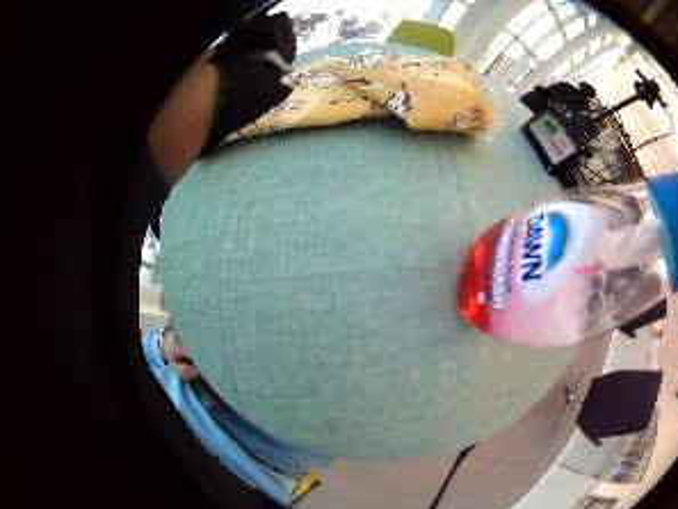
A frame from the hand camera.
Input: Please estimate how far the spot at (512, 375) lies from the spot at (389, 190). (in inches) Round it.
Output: 9 in
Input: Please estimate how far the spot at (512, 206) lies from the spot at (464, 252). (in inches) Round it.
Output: 4 in
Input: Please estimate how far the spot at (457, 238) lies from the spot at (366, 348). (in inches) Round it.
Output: 5 in
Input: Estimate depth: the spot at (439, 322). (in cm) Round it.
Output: 13 cm
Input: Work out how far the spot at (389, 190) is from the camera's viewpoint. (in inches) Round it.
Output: 7 in
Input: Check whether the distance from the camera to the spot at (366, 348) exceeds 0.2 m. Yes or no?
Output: No
